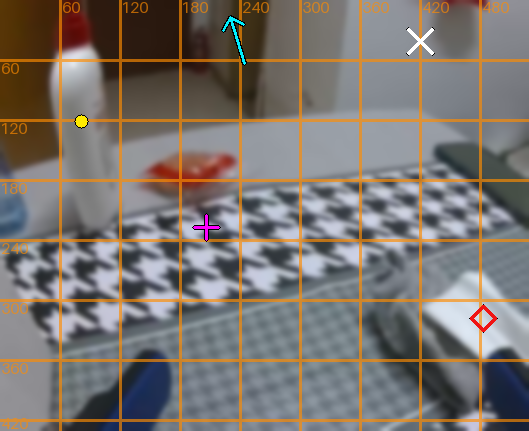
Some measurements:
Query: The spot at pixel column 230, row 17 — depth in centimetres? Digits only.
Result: 256.5
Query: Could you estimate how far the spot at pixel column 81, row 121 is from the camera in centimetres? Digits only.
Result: 24.7
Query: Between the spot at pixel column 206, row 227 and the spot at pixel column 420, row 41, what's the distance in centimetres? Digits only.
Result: 134.2
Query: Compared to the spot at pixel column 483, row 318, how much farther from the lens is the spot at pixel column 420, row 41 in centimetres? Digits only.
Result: 107.8
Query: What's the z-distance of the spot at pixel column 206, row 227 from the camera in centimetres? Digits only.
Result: 30.4
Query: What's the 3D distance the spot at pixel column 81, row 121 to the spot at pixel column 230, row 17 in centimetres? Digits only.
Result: 271.7
